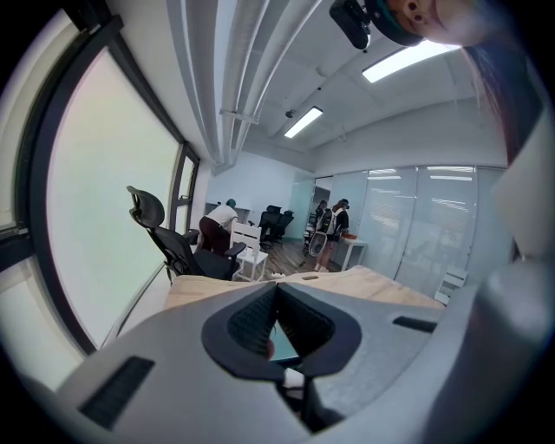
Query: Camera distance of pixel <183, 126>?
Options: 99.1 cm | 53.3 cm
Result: 99.1 cm
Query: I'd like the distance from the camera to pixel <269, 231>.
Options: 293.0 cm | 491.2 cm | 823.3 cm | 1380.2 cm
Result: 293.0 cm
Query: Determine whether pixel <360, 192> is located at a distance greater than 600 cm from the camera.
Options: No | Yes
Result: No
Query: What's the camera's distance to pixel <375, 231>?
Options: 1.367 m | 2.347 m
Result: 2.347 m
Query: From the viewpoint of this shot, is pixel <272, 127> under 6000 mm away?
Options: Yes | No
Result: Yes
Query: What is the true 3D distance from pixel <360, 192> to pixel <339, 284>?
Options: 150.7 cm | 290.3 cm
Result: 290.3 cm
